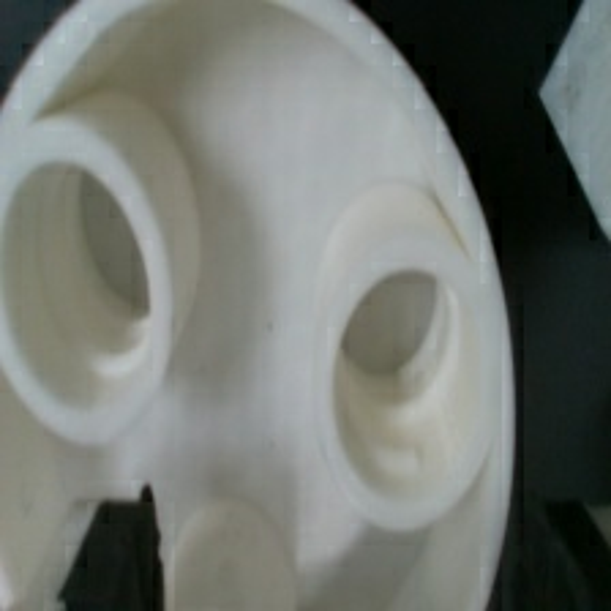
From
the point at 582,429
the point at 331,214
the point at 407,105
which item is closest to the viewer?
the point at 407,105

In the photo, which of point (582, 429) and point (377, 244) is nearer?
point (377, 244)

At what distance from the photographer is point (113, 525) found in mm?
72

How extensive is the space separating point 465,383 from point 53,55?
0.244ft

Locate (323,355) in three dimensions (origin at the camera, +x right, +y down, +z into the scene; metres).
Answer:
(0.002, 0.005, 0.074)

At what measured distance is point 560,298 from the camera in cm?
10.3

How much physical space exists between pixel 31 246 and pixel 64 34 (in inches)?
0.98

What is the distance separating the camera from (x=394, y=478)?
0.080m

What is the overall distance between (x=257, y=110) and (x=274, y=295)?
22mm

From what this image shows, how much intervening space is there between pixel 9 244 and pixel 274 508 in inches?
2.41

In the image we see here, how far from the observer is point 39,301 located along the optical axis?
0.079m

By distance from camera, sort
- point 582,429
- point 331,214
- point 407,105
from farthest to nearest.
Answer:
point 582,429 → point 331,214 → point 407,105

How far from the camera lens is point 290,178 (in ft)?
0.286

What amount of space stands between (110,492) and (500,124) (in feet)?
0.330

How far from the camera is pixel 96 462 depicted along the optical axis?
10.0 centimetres

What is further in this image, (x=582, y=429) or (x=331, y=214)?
(x=582, y=429)

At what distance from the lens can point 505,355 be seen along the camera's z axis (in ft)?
0.234

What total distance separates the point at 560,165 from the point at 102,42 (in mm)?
94

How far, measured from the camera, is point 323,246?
0.089 metres

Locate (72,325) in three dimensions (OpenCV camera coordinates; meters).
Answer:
(-0.047, 0.003, 0.085)

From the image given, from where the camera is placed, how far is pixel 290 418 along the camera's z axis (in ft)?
0.320

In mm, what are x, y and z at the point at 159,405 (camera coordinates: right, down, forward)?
(-34, 13, 98)

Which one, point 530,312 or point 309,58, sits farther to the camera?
point 530,312
